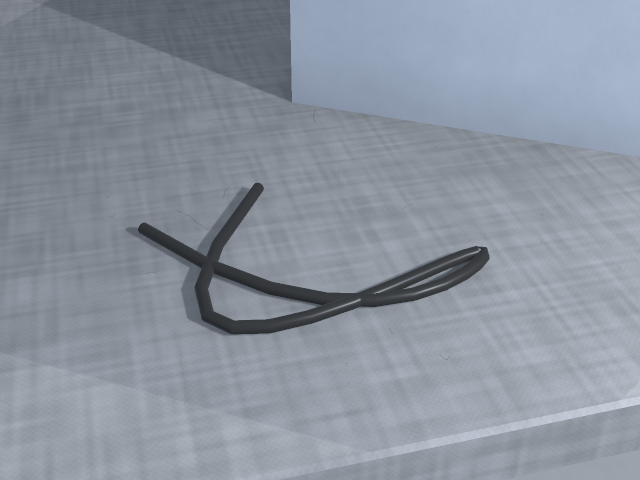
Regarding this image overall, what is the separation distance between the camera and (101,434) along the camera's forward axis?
299mm

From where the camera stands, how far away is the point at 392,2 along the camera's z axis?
463 millimetres

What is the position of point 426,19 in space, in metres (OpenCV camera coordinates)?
(0.057, -0.119, 0.461)

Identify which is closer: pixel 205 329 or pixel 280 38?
pixel 205 329

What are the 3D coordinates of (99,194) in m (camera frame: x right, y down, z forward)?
(-0.111, -0.023, 0.430)

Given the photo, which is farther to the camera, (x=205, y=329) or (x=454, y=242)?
(x=454, y=242)

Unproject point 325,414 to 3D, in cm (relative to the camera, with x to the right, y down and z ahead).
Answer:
(0.2, 6.2, 30.6)

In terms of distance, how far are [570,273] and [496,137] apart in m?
0.13

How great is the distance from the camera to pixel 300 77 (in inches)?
19.95

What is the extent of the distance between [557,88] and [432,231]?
0.12 metres

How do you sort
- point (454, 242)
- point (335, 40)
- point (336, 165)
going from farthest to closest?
1. point (335, 40)
2. point (336, 165)
3. point (454, 242)

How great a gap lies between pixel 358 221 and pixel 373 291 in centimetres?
6.2

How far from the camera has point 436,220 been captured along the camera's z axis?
0.41 m

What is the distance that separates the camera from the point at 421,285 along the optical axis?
35.9 centimetres

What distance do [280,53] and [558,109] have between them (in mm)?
203

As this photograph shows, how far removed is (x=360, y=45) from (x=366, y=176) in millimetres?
85

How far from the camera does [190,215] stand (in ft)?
1.36

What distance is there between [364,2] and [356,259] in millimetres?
162

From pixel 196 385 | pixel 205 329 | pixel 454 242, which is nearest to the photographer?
pixel 196 385

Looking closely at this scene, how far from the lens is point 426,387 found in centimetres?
31.8

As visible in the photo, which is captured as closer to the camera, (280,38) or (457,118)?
(457,118)

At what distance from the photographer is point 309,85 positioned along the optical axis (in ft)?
1.67

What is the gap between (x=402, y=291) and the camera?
35.6 cm
